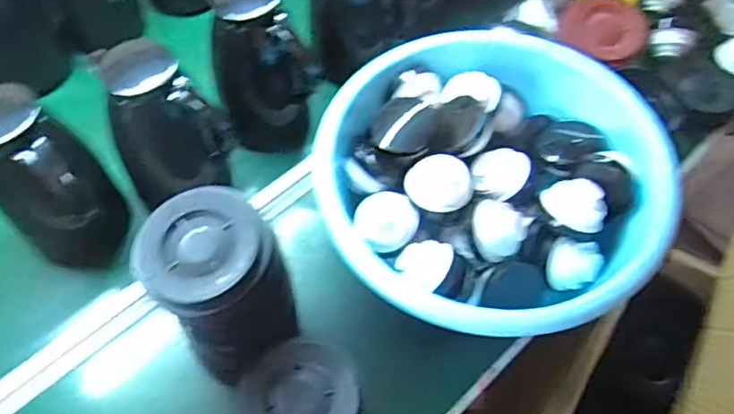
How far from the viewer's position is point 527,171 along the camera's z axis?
2.258ft

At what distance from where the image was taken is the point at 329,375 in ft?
1.85

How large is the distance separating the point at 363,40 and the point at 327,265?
0.32m

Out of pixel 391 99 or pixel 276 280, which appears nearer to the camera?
pixel 276 280

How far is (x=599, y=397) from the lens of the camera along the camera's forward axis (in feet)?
2.64

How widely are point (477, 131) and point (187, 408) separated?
0.46 metres

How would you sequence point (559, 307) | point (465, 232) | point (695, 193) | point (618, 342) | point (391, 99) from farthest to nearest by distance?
point (695, 193), point (618, 342), point (391, 99), point (465, 232), point (559, 307)

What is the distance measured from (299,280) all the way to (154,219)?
248 millimetres

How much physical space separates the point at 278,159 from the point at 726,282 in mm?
563

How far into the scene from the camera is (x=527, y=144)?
762 mm

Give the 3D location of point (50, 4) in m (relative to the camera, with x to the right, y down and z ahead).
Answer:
(-0.440, -0.280, 0.811)

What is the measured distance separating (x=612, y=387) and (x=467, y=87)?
0.45m

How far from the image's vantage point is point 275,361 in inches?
22.27

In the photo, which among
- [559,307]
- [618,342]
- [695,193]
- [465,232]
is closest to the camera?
[559,307]

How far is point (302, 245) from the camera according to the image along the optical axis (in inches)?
29.25

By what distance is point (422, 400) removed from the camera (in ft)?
2.36

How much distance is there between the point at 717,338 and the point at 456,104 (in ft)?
1.23

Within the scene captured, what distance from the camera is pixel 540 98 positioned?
0.74 metres

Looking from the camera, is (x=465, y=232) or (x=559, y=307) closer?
(x=559, y=307)

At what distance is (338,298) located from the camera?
73.0 centimetres

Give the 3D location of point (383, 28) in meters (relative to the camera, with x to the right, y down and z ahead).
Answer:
(0.023, -0.248, 0.817)

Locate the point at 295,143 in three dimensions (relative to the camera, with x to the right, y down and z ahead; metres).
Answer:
(-0.102, -0.090, 0.835)

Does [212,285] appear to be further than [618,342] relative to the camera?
No
